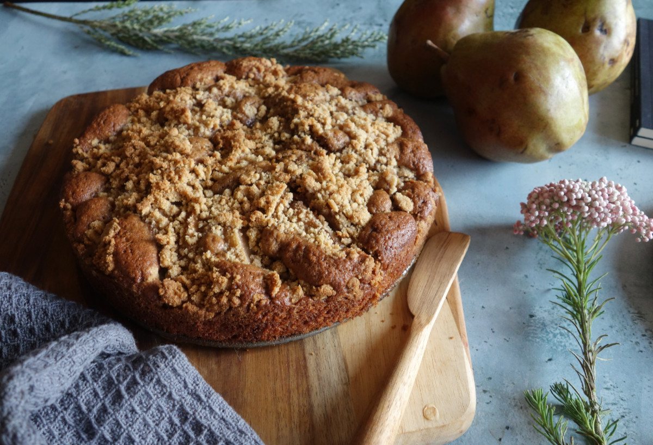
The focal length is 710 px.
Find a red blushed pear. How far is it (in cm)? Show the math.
Pixel: (516, 93)
Opposite edges: (434, 54), (585, 126)
Apparent size = sqrt((585 - 434)**2 + (126 - 54)**2) = 167 px
Real size ~ 11.0 cm
Depth = focal length * real size / apparent size = 710 * 11.0 / 167 = 46.8 cm
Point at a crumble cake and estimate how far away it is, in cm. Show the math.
Pixel: (248, 201)
Opposite edges: (63, 217), (434, 186)
Apparent size = sqrt((434 - 63)**2 + (217 - 186)**2) = 372 px
Real size ~ 21.4 cm
Depth = focal length * real size / apparent size = 710 * 21.4 / 372 = 40.8 cm
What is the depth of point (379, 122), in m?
0.450
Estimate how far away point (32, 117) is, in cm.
53.5
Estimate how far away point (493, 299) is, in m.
0.447
